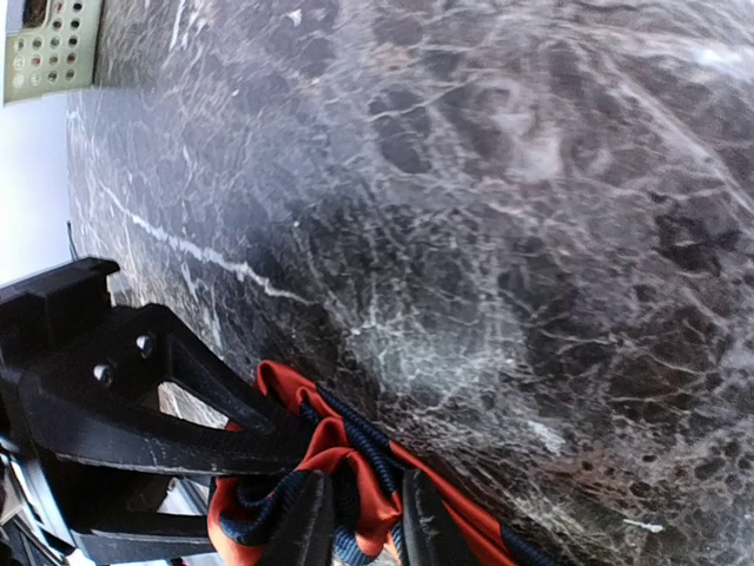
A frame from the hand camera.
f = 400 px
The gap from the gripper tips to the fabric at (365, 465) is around 0.6 cm.
